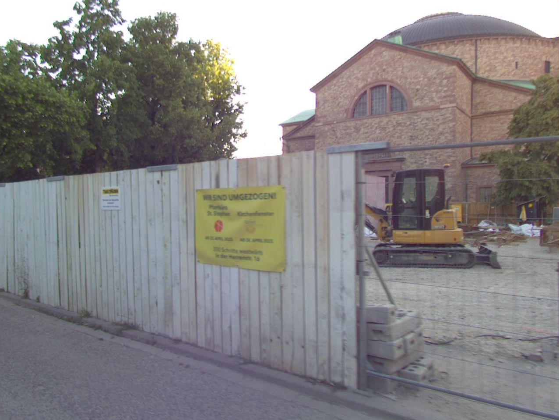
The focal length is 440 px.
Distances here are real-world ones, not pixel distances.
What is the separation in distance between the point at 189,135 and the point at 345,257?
25.1 m

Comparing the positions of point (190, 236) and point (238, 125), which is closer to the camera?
point (190, 236)

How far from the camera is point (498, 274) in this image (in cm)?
1033

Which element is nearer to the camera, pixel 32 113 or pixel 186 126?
pixel 32 113

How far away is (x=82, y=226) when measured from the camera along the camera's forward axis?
6.04m

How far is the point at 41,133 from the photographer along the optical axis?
18454mm

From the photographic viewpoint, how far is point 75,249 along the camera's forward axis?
20.1 ft

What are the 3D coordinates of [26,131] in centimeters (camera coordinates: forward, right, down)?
(1790, -1090, -328)

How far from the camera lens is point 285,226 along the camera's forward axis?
13.3 ft

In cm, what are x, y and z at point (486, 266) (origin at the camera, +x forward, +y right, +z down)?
(1169, 526, 141)

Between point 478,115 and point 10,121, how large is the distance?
4570 cm

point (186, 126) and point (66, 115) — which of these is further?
point (186, 126)

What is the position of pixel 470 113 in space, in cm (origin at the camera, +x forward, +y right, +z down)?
(5007, 2094, -1031)

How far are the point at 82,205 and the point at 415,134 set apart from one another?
147ft

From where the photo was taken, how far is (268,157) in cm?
414

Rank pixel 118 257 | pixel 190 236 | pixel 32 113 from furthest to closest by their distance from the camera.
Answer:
pixel 32 113
pixel 118 257
pixel 190 236

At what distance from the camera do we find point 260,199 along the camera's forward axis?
4206 mm

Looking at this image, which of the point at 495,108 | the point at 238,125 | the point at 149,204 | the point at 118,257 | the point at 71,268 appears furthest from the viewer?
the point at 495,108

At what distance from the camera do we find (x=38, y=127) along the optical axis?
59.5 feet

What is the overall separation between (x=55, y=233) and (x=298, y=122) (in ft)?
229

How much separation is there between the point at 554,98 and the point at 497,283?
29.6 meters

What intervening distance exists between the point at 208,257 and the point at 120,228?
1.59 meters

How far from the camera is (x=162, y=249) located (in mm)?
5093
